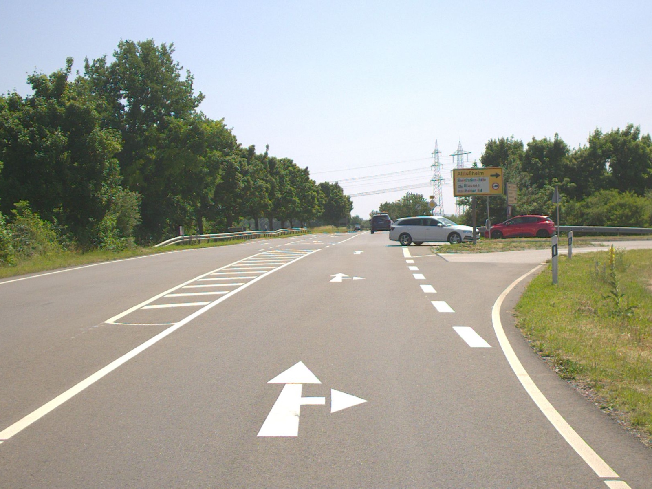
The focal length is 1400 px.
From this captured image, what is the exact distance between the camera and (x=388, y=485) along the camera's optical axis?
7931 mm

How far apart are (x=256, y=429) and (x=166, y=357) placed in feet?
16.3

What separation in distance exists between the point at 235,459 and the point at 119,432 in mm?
1289

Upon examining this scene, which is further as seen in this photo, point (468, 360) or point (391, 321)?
point (391, 321)

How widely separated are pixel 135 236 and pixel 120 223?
4.18 ft

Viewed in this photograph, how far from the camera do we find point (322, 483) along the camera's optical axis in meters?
8.06

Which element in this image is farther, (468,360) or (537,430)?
(468,360)

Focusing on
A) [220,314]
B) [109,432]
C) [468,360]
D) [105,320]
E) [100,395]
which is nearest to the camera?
[109,432]

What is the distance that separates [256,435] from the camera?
970cm

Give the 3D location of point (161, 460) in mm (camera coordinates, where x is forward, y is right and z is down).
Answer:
(8708, -1022, 1334)

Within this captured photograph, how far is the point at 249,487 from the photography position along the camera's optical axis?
781cm

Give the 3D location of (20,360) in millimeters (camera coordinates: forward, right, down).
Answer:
(14252, -3101, 1176)

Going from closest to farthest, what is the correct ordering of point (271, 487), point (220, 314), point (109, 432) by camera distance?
point (271, 487) → point (109, 432) → point (220, 314)

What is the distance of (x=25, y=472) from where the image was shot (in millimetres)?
8216

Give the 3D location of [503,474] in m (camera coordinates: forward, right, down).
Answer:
(8.31, 1.05, 1.36)

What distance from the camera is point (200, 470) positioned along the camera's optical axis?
842 centimetres

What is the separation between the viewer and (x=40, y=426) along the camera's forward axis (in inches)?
394

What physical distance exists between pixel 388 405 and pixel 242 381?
6.06 feet

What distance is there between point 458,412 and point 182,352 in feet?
16.9

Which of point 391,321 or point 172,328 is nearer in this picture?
point 172,328

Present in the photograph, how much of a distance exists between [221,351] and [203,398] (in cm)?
374

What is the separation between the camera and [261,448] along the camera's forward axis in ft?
30.1

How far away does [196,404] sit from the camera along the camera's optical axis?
11.3 metres
